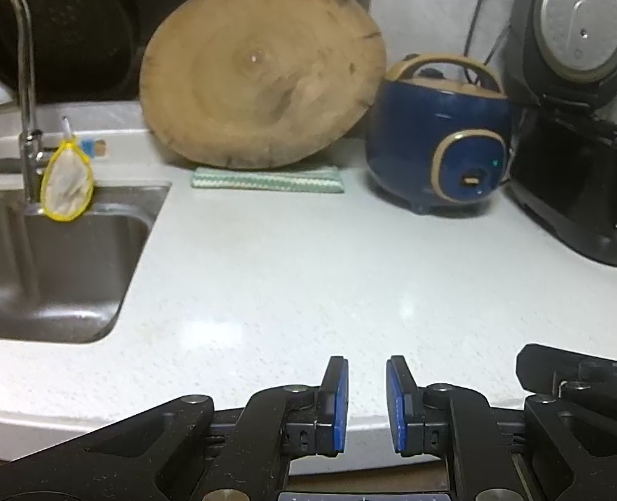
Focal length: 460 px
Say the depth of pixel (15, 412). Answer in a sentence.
The estimated depth of pixel (15, 412) from the camera is 28.5 centimeters.
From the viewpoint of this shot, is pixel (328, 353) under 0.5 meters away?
yes
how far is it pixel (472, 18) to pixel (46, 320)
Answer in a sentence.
The real-world distance between pixel (472, 18) and pixel (46, 320) is approximately 90.9 centimeters.
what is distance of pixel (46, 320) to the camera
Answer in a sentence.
Relative to the camera, pixel (46, 320) sits at a depth of 69.1 centimeters.
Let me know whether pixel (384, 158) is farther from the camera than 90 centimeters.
no
